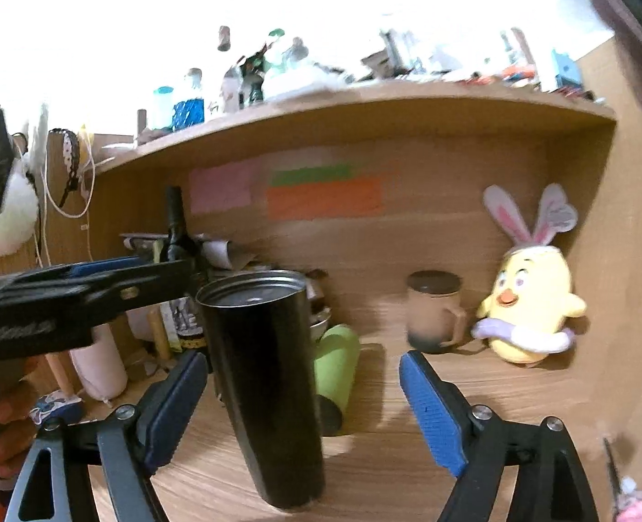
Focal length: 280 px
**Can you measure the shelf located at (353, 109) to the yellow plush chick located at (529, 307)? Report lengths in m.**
0.329 meters.

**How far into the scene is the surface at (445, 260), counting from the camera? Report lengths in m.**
0.461 meters.

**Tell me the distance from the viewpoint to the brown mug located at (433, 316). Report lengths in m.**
0.395 meters.

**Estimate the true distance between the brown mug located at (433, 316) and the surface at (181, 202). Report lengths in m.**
0.408 meters.

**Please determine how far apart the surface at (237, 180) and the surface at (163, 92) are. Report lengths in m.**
0.233 meters.

